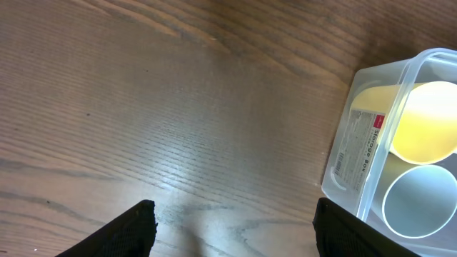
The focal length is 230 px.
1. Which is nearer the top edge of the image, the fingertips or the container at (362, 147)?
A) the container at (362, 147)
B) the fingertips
A
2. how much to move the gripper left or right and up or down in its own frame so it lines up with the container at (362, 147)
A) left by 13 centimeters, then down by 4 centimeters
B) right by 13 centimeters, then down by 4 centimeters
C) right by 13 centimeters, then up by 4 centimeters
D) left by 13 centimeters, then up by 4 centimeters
B
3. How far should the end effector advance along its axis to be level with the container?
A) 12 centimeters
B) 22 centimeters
A
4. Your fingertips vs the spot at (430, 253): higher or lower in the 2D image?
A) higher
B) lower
A
